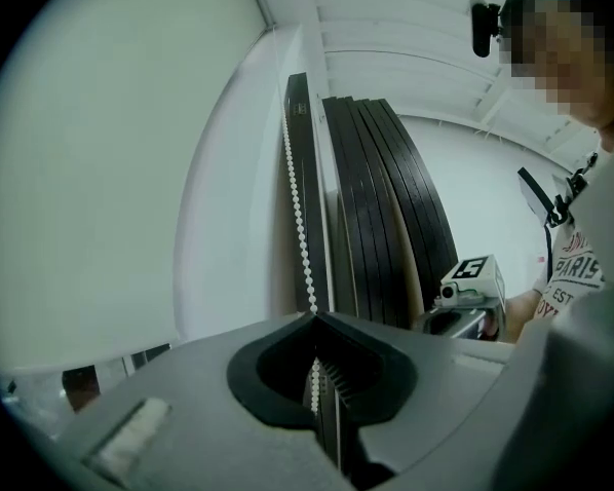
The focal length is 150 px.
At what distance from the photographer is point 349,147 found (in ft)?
1.38

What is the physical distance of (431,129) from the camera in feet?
3.95

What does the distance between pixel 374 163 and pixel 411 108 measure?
170.3 centimetres

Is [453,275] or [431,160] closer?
[453,275]

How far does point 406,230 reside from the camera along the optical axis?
1.200ft

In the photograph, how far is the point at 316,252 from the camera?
28.4cm

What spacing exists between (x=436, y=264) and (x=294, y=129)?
50.4 cm

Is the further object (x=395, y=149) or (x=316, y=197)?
(x=395, y=149)

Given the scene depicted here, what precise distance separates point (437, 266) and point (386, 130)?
45.0cm

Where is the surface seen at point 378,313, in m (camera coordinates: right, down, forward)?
(0.175, 0.171, 0.346)

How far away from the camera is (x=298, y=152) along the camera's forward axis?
0.32 m

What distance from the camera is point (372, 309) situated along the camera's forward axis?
35.1cm

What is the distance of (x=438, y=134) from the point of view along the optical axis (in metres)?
1.18

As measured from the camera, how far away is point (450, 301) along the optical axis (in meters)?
0.17

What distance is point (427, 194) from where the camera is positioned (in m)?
0.35

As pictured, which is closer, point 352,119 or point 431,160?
point 352,119

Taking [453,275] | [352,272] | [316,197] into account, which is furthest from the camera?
[352,272]

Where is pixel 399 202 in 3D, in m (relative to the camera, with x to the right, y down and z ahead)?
(0.251, -0.114, 0.371)

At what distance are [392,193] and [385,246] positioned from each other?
0.504 ft

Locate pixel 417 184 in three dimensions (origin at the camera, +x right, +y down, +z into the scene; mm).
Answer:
(313, -172, 363)

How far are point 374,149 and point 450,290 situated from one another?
1.412ft

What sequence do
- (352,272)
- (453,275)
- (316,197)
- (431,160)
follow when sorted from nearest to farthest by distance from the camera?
(453,275), (316,197), (352,272), (431,160)

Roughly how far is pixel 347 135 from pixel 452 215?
4.547 ft
